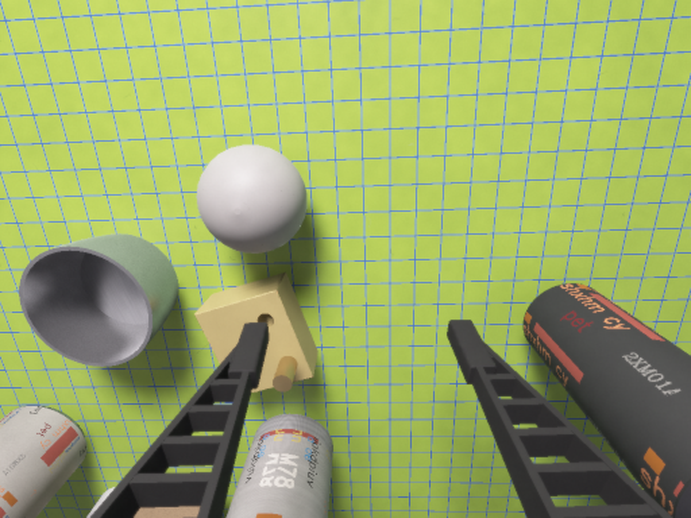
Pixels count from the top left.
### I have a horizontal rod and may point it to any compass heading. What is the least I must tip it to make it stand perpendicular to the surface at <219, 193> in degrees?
65°.

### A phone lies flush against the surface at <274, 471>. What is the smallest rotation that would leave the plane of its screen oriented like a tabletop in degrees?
90°.

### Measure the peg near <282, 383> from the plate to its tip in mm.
19 millimeters.

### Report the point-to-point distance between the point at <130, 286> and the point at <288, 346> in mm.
115 millimeters.

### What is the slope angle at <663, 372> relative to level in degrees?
90°.

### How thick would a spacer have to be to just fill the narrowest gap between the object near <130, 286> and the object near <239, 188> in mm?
48 millimeters.

